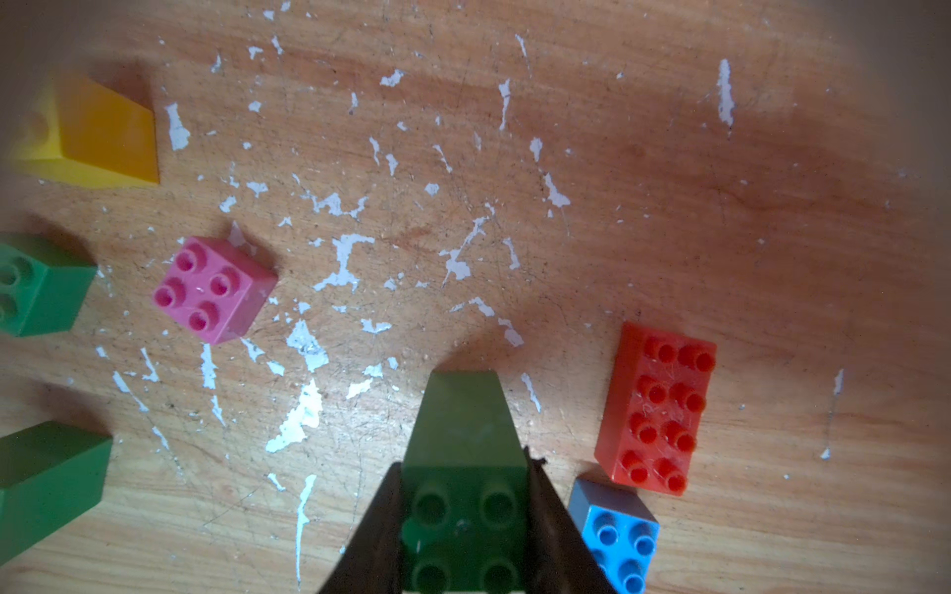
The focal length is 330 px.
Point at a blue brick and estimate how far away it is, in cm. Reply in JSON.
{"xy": [615, 522], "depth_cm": 14.0}
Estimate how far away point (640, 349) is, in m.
0.138
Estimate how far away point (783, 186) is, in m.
0.151
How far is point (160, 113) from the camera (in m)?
0.146
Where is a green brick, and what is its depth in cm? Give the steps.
Position in the image: (463, 477)
Endpoints: (401, 481), (527, 483)
Size in the image = sqrt((527 - 401)**2 + (483 - 481)**2) = 126 px
True size ~ 3.0 cm
Depth = focal length * true size / size in the image = 330 * 3.0 / 126 = 7.9 cm
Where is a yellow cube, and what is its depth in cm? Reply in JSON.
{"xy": [87, 132], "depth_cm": 12.4}
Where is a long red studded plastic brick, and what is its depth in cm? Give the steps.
Position in the image: (665, 364)
Endpoints: (636, 486), (672, 332)
Size in the image = sqrt((672 - 636)**2 + (486 - 332)**2) = 158 px
True size ~ 6.1 cm
Depth = focal length * true size / size in the image = 330 * 6.1 / 158 = 12.7 cm
